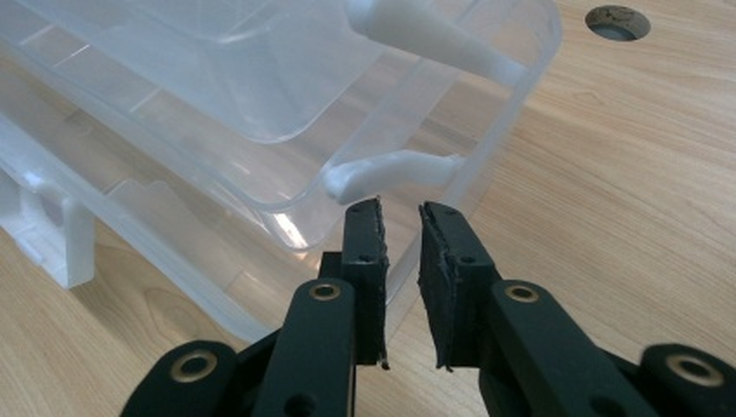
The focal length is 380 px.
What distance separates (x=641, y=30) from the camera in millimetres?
309

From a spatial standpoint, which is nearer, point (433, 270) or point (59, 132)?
point (433, 270)

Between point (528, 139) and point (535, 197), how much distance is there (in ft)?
0.153

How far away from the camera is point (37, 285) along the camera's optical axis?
22.5 cm

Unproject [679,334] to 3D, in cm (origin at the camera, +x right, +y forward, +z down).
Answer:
(15.6, 18.7, 6.2)

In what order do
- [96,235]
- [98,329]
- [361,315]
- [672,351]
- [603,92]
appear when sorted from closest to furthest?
1. [672,351]
2. [361,315]
3. [98,329]
4. [96,235]
5. [603,92]

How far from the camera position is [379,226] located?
0.099m

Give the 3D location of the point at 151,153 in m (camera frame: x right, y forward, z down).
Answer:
(-0.154, 0.268, -0.040)

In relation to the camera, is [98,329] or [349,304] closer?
[349,304]

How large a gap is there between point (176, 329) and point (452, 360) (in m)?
0.178

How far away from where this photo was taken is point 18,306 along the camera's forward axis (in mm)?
220

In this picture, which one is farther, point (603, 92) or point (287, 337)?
point (603, 92)

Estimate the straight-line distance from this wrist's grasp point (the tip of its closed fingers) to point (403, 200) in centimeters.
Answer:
12.9

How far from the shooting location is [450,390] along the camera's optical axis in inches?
7.14

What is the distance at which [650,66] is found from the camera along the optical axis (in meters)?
0.285

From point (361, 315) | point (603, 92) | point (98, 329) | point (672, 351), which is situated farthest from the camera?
point (603, 92)

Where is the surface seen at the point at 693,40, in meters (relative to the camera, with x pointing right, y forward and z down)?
(0.259, 0.297, -0.134)

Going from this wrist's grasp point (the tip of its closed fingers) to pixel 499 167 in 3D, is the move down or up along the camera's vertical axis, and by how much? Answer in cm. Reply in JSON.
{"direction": "up", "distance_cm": 3.6}

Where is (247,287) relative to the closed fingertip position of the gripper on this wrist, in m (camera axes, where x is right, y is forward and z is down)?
(-0.080, 0.111, 0.038)

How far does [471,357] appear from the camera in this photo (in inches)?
3.22

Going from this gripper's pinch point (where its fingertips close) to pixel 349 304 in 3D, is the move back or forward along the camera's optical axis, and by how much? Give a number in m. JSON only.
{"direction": "back", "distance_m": 0.042}

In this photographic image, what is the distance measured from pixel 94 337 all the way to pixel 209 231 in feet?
0.272

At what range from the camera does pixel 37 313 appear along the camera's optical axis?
216 mm

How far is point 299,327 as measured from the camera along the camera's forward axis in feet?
0.208

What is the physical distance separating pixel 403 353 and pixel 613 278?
122mm

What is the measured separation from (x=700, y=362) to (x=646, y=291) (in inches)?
6.89

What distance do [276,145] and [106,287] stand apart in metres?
0.138
